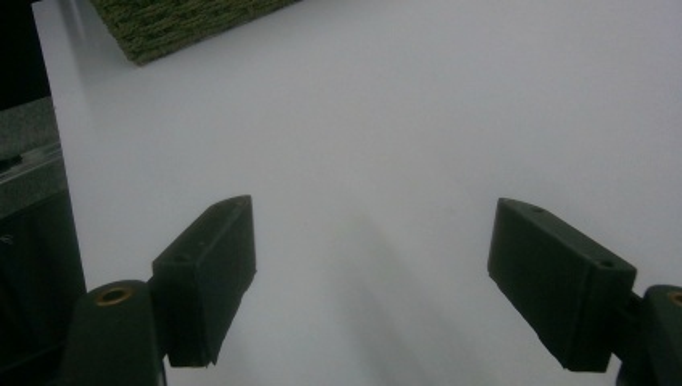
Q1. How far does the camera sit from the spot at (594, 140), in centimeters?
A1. Around 22.2 centimeters.

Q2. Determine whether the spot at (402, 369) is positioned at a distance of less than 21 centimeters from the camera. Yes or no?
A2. Yes.

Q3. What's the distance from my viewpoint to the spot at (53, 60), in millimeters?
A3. Around 324 millimeters.

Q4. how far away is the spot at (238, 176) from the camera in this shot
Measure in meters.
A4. Around 0.228 meters.

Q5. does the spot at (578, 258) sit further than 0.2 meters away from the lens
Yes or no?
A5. No.

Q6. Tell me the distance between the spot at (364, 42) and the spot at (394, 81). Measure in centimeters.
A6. Around 5.8 centimeters.

